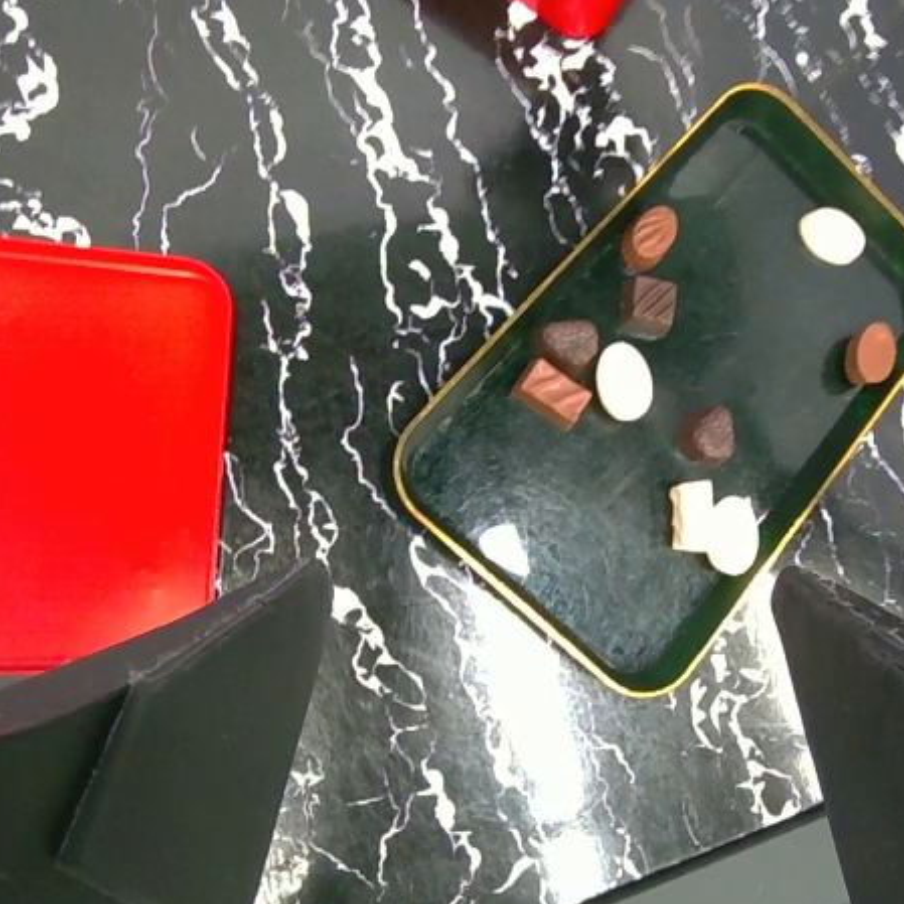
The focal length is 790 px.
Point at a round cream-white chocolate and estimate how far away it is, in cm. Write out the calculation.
Pixel: (830, 234)
Edges: (809, 213), (855, 259)
Span in the image = sqrt((855 - 809)**2 + (259 - 213)**2) = 65 px
Physical span ~ 3.8 cm
Depth = focal length * physical span / span in the image = 790 * 3.8 / 65 = 46.2 cm
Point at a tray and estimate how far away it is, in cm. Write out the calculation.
Pixel: (556, 516)
Edges: (558, 267), (815, 503)
Span in the image = sqrt((815 - 558)**2 + (503 - 267)**2) = 349 px
Physical span ~ 18.4 cm
Depth = focal length * physical span / span in the image = 790 * 18.4 / 349 = 41.7 cm
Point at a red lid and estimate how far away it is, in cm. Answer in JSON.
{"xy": [73, 365], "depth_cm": 34.9}
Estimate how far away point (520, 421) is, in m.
0.40
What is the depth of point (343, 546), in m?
0.37
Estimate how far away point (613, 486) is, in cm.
40.7
